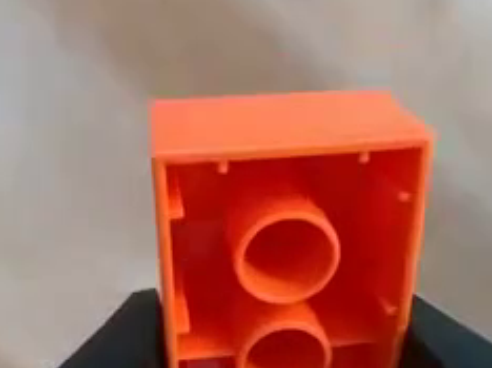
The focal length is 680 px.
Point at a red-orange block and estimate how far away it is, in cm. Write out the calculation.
Position in the image: (289, 171)
Endpoints: (165, 322), (409, 308)
Apparent size = √((409 - 165)² + (322 - 308)²) = 244 px
Actual size ≈ 3.1 cm
Distance = focal length × actual size / apparent size = 680 × 3.1 / 244 = 8.6 cm
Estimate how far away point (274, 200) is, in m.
0.087
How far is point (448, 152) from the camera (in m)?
0.181
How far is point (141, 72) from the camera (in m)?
0.174
